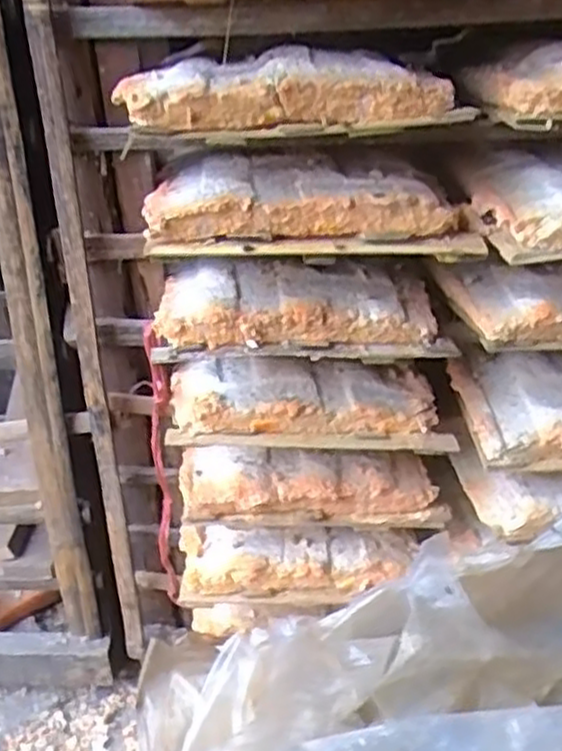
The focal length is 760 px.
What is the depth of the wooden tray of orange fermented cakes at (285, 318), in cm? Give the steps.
Endpoints: (152, 314), (433, 310)
Actual size ≈ 22.6 cm
Apparent size = √((433 − 152)² + (314 − 310)²) = 281 px
Depth = focal length × actual size ÷ apparent size = 760 × 22.6 ÷ 281 = 61.1 cm
